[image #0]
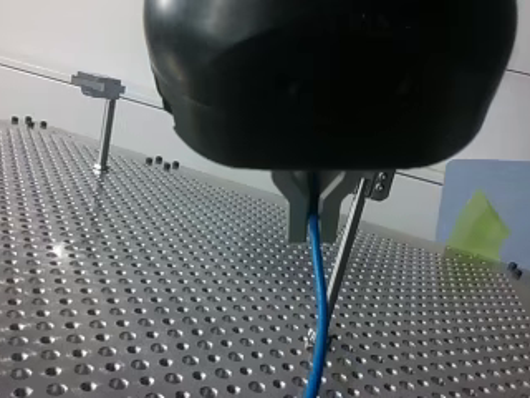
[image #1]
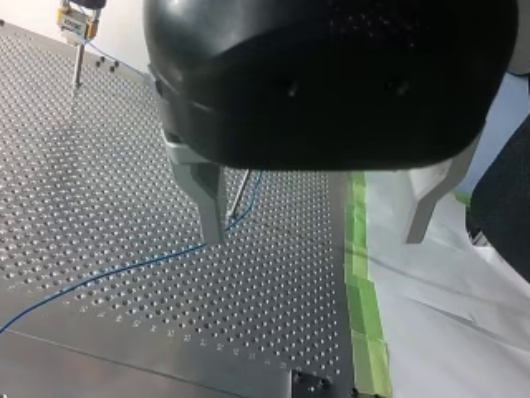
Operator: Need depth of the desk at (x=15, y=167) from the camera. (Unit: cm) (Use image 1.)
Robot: ~71.6 cm
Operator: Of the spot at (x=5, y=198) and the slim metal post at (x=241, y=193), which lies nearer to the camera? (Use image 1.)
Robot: The spot at (x=5, y=198)
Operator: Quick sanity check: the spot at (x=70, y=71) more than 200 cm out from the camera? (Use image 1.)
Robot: No
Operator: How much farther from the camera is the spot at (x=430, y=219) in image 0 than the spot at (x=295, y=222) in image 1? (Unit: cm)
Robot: 27.2 cm
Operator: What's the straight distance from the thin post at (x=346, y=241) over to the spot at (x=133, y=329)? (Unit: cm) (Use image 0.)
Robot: ~14.1 cm
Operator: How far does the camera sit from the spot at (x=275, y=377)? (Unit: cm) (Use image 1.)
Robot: ~57.9 cm
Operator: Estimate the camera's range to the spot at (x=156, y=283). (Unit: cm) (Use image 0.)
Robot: ~36.4 cm
